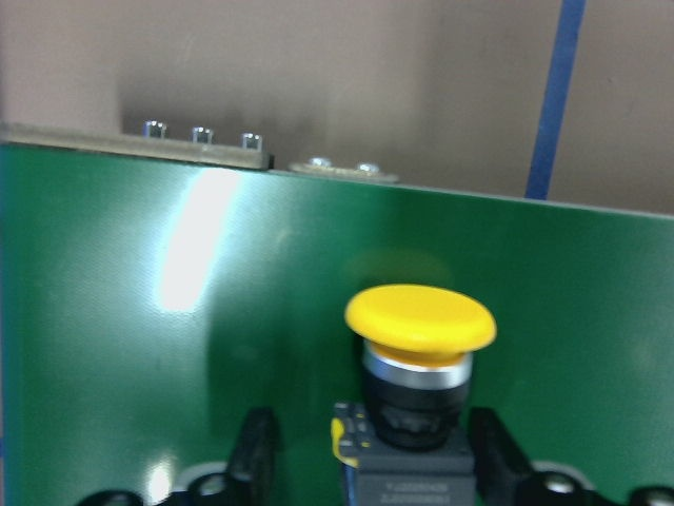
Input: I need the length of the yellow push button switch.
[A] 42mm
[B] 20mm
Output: [A]
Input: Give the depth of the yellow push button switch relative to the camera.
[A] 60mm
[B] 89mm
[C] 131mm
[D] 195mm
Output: [C]
